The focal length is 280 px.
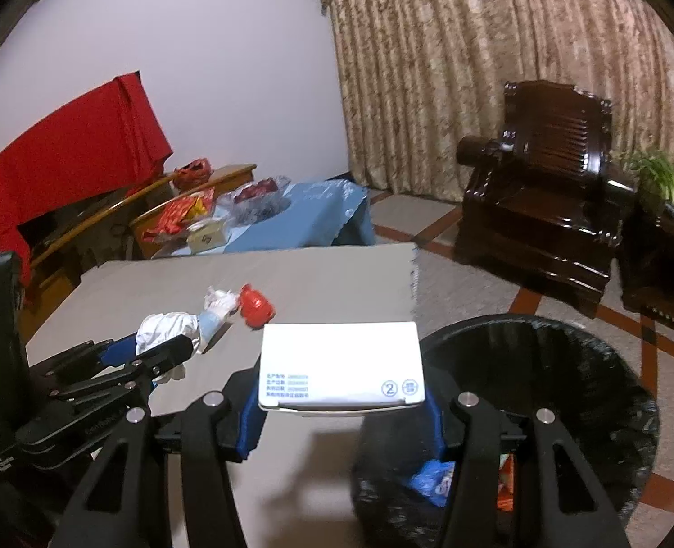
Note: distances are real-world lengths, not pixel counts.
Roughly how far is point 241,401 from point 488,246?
129.9 centimetres

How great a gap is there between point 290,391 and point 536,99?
183.0cm

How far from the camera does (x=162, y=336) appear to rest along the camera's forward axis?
16.1 cm

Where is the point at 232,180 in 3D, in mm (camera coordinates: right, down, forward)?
(-611, -545, 1463)

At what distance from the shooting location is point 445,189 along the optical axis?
2027mm

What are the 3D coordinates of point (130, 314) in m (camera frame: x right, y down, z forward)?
(-0.503, 0.095, 0.528)

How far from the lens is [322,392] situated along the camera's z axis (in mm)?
84

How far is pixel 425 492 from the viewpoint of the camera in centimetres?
24.9

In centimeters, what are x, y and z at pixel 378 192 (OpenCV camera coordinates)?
(37.2, -73.5, 240.4)

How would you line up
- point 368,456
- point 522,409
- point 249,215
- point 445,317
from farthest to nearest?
point 445,317 > point 249,215 > point 522,409 > point 368,456

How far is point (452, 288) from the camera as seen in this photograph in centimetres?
117.3

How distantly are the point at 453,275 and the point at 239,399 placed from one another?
130.5 cm

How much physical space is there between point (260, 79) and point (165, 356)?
223.5 centimetres

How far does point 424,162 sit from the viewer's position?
2033mm

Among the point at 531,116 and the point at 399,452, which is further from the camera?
the point at 531,116

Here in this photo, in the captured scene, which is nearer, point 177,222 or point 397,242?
point 177,222

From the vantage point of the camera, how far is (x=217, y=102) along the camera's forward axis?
5.066 feet

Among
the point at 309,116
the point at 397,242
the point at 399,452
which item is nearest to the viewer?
the point at 399,452

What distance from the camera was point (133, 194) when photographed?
106.4 centimetres

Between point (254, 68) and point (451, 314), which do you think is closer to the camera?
point (451, 314)

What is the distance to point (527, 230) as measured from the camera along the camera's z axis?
0.954 m

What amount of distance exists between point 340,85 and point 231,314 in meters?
2.522

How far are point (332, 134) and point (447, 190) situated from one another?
3.813ft
